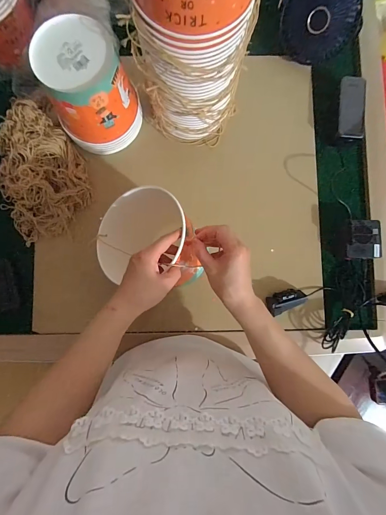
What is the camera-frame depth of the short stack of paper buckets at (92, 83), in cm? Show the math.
Opposite edges: (55, 16), (122, 150)
Physical span across the view ≈ 27.5 cm
Apparent span = √((122 − 55)² + (150 − 16)²) = 150 px
Focal length ≈ 280 px
Depth = focal length × physical span ÷ apparent span = 280 × 27.5 ÷ 150 = 51.3 cm
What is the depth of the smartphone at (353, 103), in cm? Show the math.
Opposite edges: (353, 76), (350, 139)
Physical span across the view ≈ 13.4 cm
Apparent span = √((353 − 350)² + (139 − 76)²) = 63 px
Depth = focal length × physical span ÷ apparent span = 280 × 13.4 ÷ 63 = 59.6 cm
